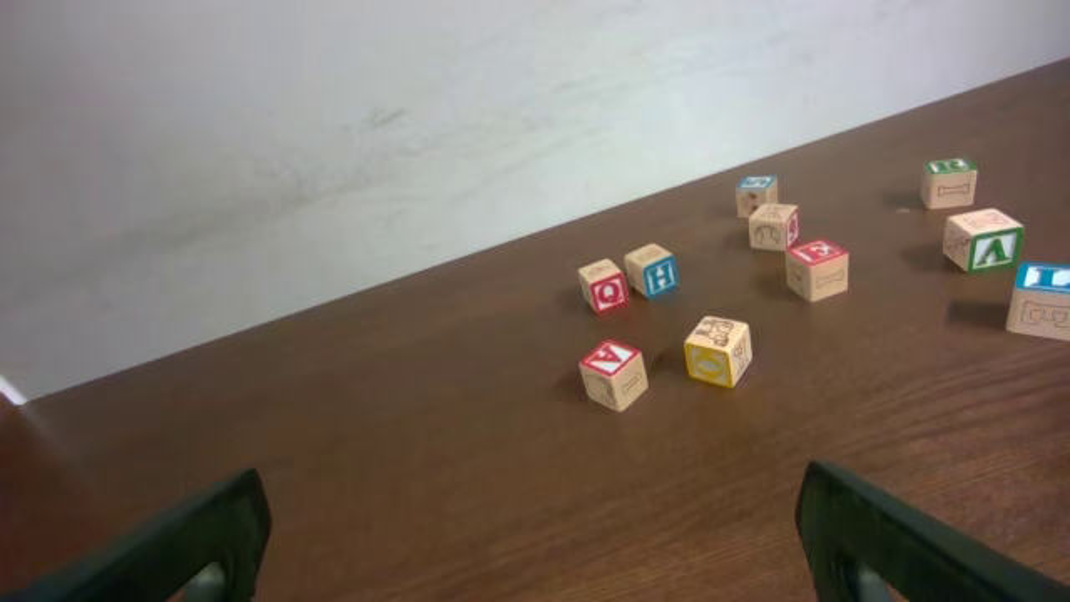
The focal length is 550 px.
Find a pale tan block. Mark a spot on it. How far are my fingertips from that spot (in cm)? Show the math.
Where the fingertips would meet: at (530, 494), depth ~ 9.5 cm
Pale tan block: at (611, 367), depth ~ 34.2 cm
Ahead = object depth - fingertip depth = 34.2 - 9.5 = 24.7 cm
Right of the fingertips ~ 4.8 cm
Down from the fingertips ~ 0.7 cm
Distance = sqrt(ahead**2 + right**2 + down**2) = sqrt(24.7**2 + 4.8**2 + 0.7**2) = 25.2 cm
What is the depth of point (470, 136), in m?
0.57
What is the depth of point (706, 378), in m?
0.35
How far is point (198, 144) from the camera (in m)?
0.53
